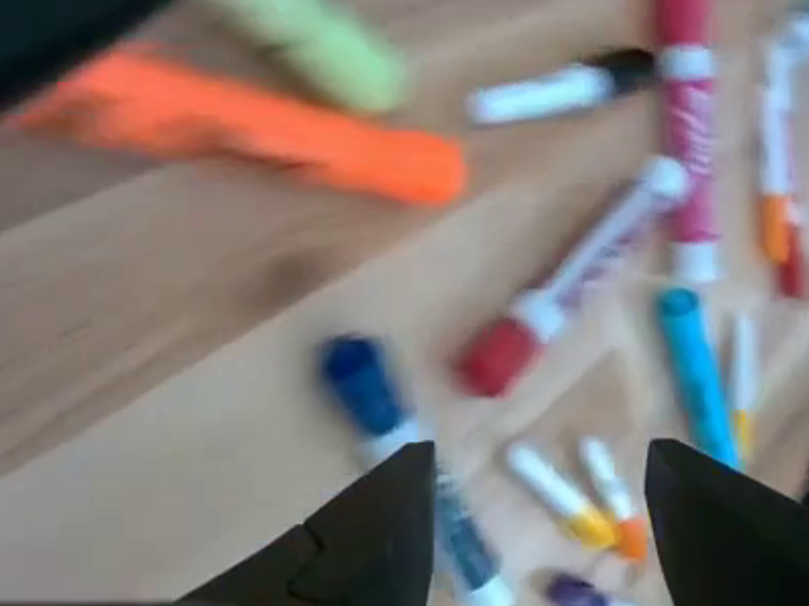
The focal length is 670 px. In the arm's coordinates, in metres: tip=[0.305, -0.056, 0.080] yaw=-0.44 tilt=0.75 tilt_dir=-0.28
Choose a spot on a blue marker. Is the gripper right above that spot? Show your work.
Blue marker: at (357, 379)
Going straight down, the gripper lands at: (290, 370)
Error right in the picture ≈ 0.012 m
Error up in the picture ≈ -0.002 m
Picture right, in the arm's axes = (cos(yaw), sin(yaw)) = (cos(-0.44), sin(-0.44)) = (0.905, -0.426)
Picture up, in the arm's axes = (-sin(yaw), cos(yaw)) = (0.426, 0.905)
Move = error right · picture right + error up · picture up = 0.012 · (0.905, -0.426) + (-0.002) · (0.426, 0.905) = (0.010, -0.007) m
Goal = tip + move = (0.305, -0.056) + (0.010, -0.007) = (0.315, -0.063) m
Distance to move = √(0.010² + (-0.007)²) = 0.012 m
Lined up (within 0.02 m)? 0.012 < 0.02, so yes
